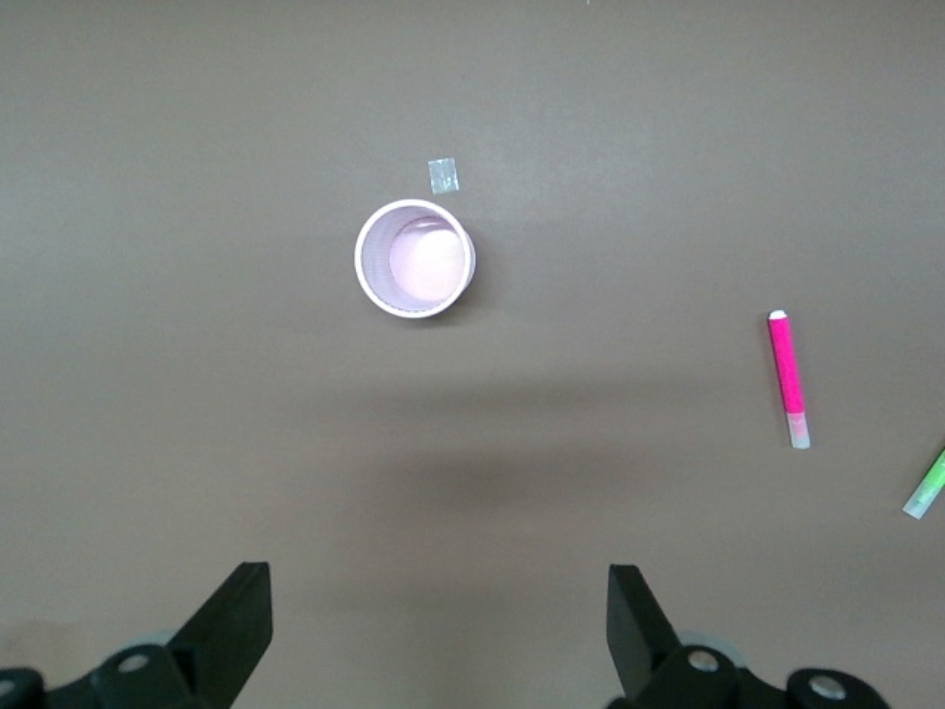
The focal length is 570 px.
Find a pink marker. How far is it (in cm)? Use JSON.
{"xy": [790, 378], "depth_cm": 52.0}
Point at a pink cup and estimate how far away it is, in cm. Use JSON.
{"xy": [415, 259], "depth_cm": 52.8}
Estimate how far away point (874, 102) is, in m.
0.486
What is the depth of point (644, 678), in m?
0.115
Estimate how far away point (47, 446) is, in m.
0.588
